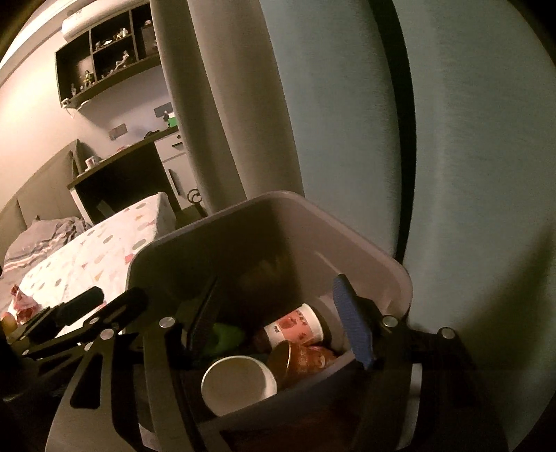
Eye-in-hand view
Give me the range from the camera to the spot at x=444, y=218. Close to 8.6 cm.
Give me the range from the camera to the spot at x=272, y=292. Close to 35.1 cm.
Give me the range from the camera to the spot at x=436, y=258. Close to 9.7 cm.
